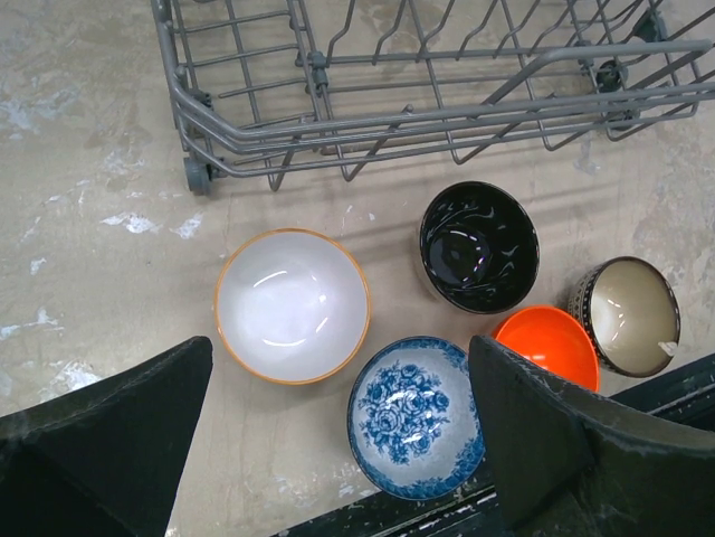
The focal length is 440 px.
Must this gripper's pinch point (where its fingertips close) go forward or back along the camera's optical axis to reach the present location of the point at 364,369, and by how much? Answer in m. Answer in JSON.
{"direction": "forward", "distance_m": 0.170}

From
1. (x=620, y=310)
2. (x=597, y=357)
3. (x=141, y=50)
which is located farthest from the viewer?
(x=620, y=310)

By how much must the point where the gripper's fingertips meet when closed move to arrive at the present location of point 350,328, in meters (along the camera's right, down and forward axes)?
(-0.002, 0.018, 0.186)

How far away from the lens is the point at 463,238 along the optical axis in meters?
0.404

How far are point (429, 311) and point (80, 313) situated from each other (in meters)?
0.282

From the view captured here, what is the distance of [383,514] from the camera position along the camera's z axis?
1.199 feet

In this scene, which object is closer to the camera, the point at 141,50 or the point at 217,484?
the point at 217,484

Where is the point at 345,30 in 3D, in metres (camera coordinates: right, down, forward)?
(-0.014, -0.203, 0.364)

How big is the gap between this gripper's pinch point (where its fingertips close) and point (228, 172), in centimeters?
16.4

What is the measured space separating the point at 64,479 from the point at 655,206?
609mm

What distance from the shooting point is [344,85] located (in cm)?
40.7

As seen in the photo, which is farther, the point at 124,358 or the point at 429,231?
the point at 429,231

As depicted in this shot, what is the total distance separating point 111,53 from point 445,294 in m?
0.334

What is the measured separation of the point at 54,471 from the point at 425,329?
13.58 inches

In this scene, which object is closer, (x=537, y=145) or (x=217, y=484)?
(x=217, y=484)

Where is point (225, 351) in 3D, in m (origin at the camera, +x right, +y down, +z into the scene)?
(-0.109, 0.063, 0.342)

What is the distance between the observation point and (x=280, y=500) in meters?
0.339

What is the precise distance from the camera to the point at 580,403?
0.283ft

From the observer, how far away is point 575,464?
76 mm

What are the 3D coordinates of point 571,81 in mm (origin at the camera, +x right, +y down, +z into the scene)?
(241, -220, 497)

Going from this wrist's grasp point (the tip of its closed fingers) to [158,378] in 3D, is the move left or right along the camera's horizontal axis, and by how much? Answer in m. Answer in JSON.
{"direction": "left", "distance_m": 0.043}

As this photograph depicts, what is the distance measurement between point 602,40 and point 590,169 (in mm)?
173

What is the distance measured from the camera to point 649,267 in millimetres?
417

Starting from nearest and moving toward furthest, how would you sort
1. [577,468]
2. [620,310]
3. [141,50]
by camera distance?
[577,468] < [141,50] < [620,310]

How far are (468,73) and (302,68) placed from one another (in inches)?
7.03

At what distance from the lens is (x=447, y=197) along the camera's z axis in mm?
363

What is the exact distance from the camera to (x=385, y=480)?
31.7 centimetres
